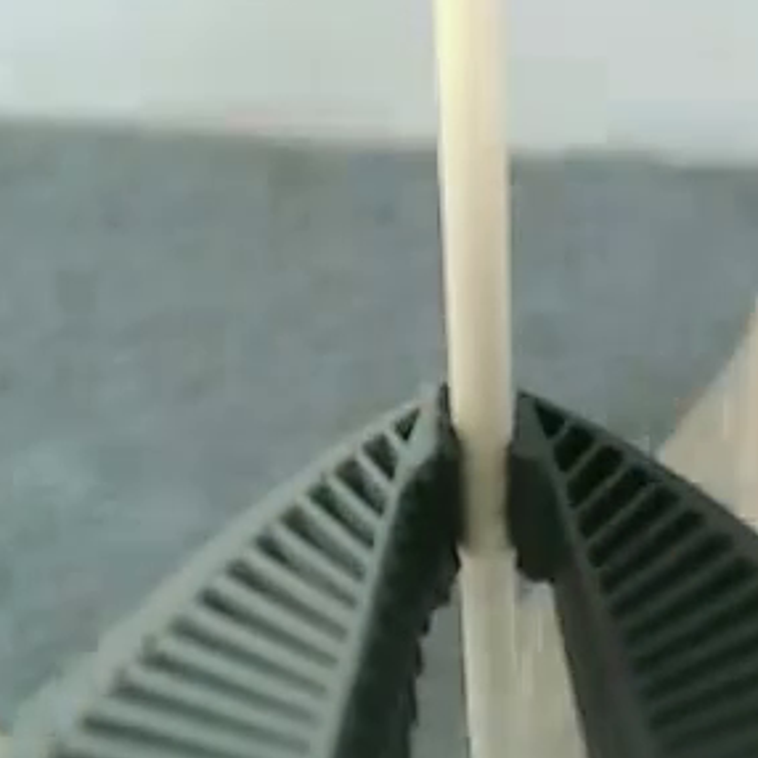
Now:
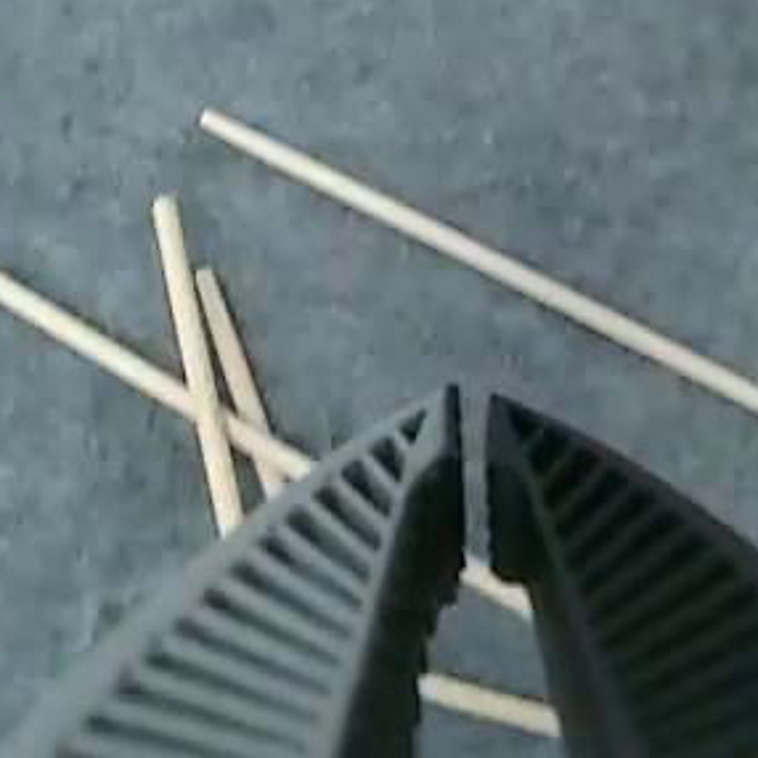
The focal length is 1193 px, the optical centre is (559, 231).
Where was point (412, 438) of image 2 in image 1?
on the gripper
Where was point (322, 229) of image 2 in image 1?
out of view
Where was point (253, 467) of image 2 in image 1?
out of view
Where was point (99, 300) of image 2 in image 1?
out of view
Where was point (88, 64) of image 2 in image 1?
out of view
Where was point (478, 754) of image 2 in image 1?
out of view
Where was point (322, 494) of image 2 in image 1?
on the gripper
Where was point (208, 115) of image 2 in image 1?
out of view
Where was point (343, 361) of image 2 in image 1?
out of view
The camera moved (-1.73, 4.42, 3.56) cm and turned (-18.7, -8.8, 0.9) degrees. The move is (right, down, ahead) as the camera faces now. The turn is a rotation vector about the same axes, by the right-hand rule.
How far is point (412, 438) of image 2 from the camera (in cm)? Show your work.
Same point in image 1: it moves with the camera, so can't triangulate
Depth by eye ≈ 12.3 cm
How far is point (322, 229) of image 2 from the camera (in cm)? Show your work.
Same point in image 1: out of view, so can't triangulate
Depth by eye ≈ 31.0 cm
